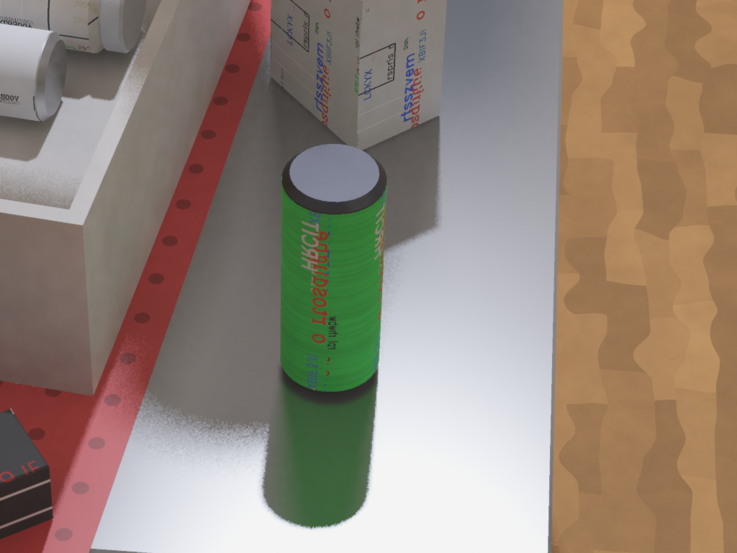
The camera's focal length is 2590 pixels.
Query: What is the depth value of pixel [445, 130]? Answer in a sentence.
Result: The camera's distance to pixel [445, 130] comes out to 154 centimeters.
Query: How much depth separates pixel [214, 537] from pixel [83, 113]? Answer in a sentence.
Result: The additional distance from the camera to pixel [83, 113], beyond pixel [214, 537], is 24 centimeters.
Query: does the camera sit more than 300 centimeters from the can seen at [332, 267]
True or false?
Result: False.
Query: Please estimate how far the can seen at [332, 267] lies from pixel [147, 204]. Answer in a sentence.
Result: The distance from the can seen at [332, 267] to pixel [147, 204] is 16 centimeters.
